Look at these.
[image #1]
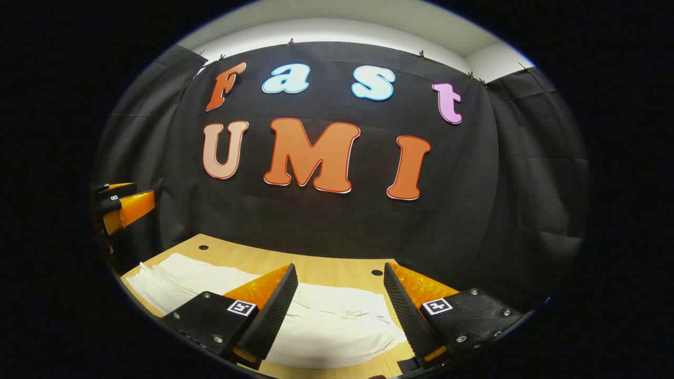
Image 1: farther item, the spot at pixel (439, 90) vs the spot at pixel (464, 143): spot at pixel (464, 143)
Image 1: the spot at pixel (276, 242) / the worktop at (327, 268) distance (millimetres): 262
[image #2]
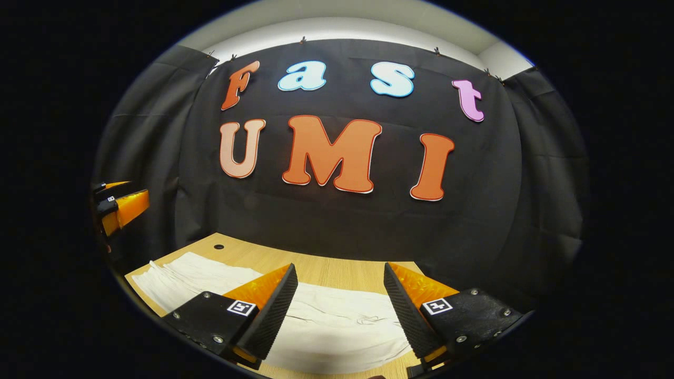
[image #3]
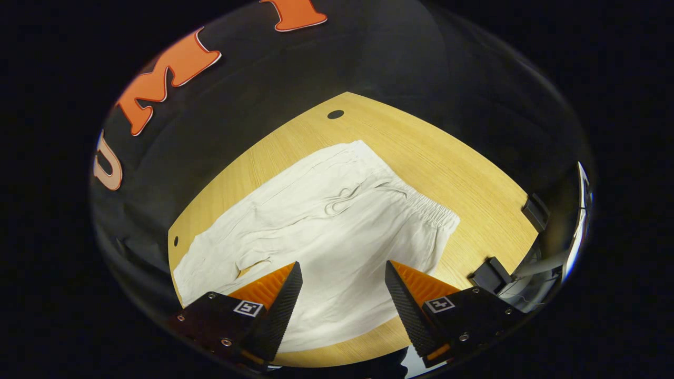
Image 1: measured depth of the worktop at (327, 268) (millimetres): 659
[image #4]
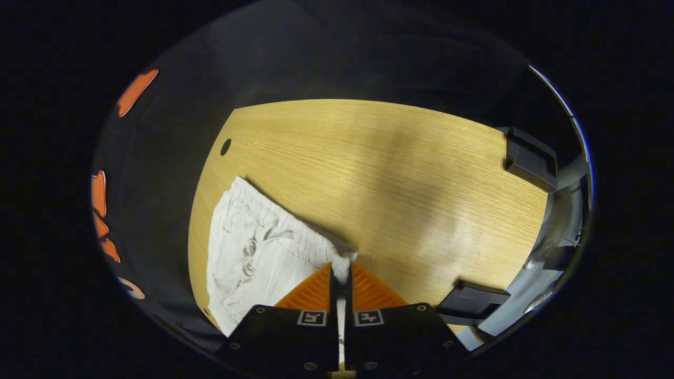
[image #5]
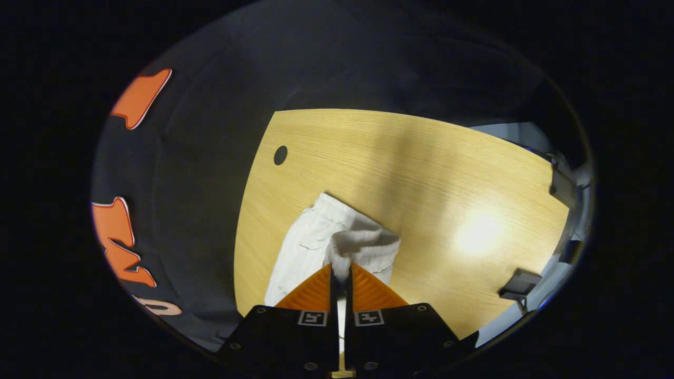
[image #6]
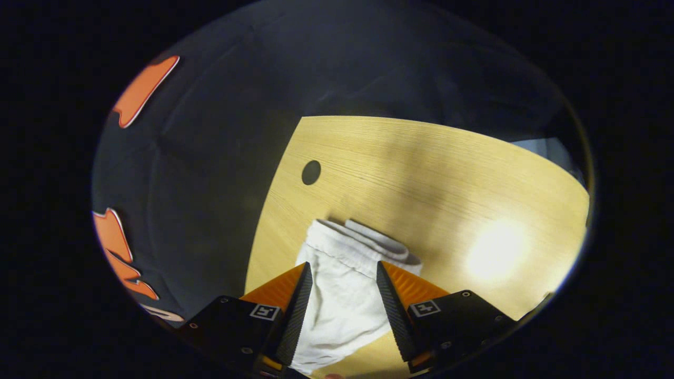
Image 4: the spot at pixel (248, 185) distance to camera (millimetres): 250
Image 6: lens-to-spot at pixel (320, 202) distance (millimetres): 304
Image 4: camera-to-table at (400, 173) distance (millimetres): 175
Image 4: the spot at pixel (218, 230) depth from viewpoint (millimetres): 278
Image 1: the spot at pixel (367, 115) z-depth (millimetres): 576
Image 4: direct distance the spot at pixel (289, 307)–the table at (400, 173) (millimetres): 171
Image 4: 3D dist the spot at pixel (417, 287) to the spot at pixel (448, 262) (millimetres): 42
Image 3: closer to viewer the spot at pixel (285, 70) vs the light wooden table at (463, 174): light wooden table at (463, 174)
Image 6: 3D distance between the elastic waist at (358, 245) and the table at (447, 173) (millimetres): 159
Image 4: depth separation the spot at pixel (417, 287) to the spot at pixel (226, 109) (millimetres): 274
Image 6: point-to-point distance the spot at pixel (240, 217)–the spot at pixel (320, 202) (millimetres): 251
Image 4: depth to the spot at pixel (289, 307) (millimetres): 72
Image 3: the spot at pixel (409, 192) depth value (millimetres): 266
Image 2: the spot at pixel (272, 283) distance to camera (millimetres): 105
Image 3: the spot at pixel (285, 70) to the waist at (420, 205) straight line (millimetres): 548
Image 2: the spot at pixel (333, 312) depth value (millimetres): 370
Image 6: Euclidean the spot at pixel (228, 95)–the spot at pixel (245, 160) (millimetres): 179
